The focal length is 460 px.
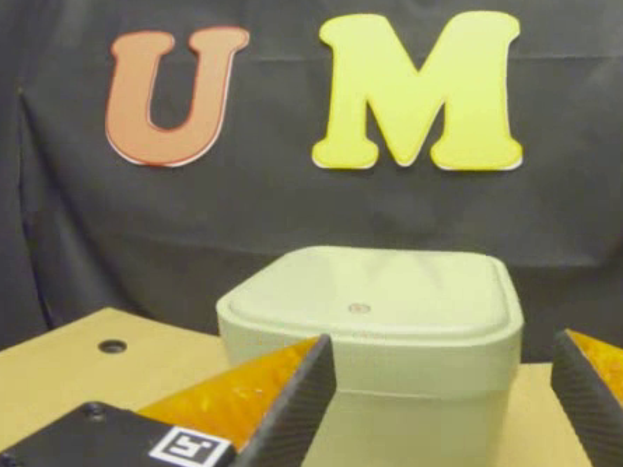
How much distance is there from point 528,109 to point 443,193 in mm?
207

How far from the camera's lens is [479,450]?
0.860 ft

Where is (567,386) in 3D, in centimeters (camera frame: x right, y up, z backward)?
(7.8, -6.3, -12.4)

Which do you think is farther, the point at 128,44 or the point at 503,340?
the point at 128,44

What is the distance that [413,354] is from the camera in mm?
241

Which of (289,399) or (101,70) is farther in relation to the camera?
(101,70)

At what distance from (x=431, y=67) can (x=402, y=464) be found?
24.92 inches

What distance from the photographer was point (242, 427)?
0.10 metres

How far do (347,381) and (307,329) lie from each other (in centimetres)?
4.3

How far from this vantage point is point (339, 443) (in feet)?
0.94

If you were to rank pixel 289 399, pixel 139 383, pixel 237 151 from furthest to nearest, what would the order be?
pixel 237 151 > pixel 139 383 > pixel 289 399

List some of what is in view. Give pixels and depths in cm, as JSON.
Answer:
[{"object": "garbage bin", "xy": [371, 385], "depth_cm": 25.6}]

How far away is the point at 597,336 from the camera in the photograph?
2.090 ft

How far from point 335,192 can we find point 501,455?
52.3 cm

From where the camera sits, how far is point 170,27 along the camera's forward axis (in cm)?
78.8

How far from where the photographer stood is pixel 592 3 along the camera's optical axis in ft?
1.70

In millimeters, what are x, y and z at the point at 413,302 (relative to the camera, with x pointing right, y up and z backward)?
(66, -54, -295)

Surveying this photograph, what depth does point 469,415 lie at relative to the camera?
25.0 centimetres
